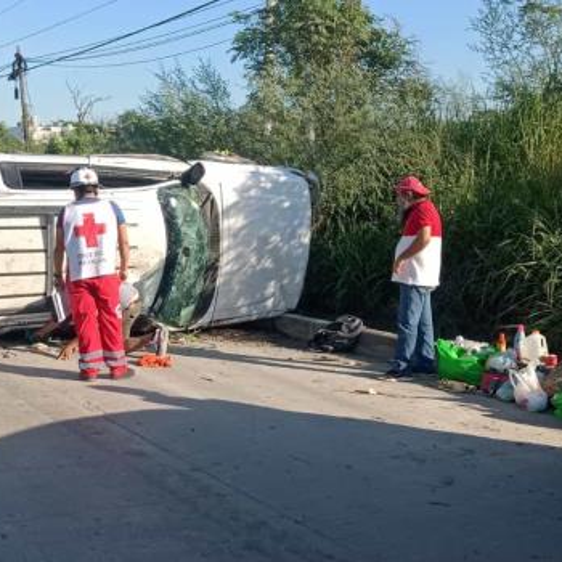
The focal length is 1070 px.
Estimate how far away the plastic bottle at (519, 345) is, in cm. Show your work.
Edge pixels: (520, 323), (517, 363)
Actual span ~ 28.8 cm
Span in pixels = sqrt((520 - 517)**2 + (363 - 323)**2) = 40 px
Depth = focal length * actual span / span in pixels = 1070 * 28.8 / 40 = 770.4 cm
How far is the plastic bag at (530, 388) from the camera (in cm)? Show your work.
Edge pixels: (520, 367), (535, 412)
Actual span ~ 31.5 cm
Span in pixels = sqrt((535 - 520)**2 + (412 - 367)**2) = 47 px
Depth = focal length * actual span / span in pixels = 1070 * 31.5 / 47 = 717.1 cm
